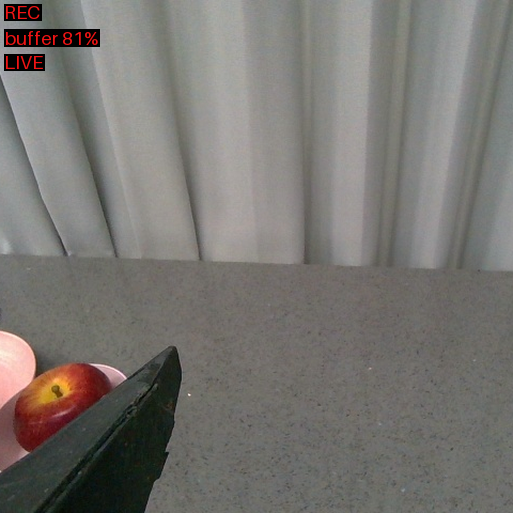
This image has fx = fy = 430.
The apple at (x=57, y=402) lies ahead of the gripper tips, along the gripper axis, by 0.167 m.
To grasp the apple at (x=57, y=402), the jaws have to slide left.
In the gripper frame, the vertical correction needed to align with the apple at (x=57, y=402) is 0.206 m down.
